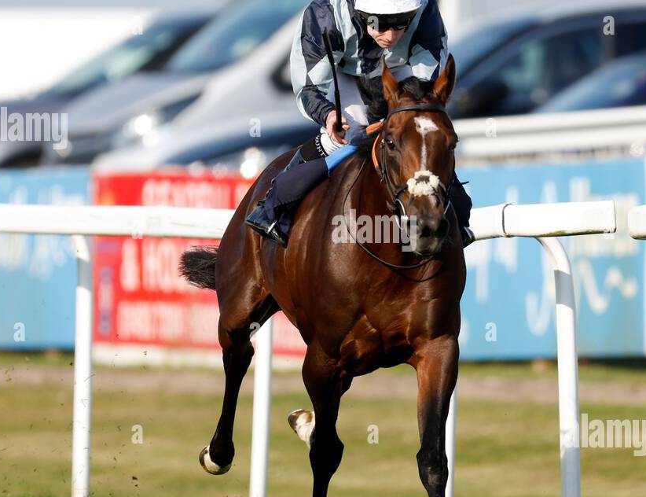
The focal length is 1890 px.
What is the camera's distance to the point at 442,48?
687 centimetres

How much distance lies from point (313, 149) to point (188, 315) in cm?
894

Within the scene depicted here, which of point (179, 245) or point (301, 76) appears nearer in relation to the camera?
point (301, 76)

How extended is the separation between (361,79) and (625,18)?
1315 centimetres

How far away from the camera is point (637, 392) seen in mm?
13381

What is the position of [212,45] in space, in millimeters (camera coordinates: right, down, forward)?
(-1219, -2244, 20970)

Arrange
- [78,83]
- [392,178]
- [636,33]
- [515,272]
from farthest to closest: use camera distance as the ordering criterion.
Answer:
[78,83]
[636,33]
[515,272]
[392,178]

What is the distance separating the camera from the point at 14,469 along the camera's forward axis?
11.4m

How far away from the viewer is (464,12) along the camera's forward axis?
19.3 m

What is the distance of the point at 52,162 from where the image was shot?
69.6 ft

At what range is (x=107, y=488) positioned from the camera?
1062 centimetres

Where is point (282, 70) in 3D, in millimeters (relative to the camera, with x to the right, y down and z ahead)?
(-408, -1796, 19130)

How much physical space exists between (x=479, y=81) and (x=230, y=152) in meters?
2.43

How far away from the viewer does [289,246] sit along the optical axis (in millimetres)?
7002

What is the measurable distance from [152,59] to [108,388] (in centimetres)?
792

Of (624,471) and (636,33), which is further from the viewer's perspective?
(636,33)

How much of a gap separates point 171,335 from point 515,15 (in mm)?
4865

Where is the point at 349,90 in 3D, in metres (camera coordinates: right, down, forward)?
(0.10, -0.61, 7.31)

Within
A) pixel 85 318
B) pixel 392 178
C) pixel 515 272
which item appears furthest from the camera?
pixel 515 272

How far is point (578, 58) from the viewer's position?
18.8m

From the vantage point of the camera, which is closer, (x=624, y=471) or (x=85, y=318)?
(x=85, y=318)

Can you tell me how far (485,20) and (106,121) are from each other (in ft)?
14.5

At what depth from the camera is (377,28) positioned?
22.0ft
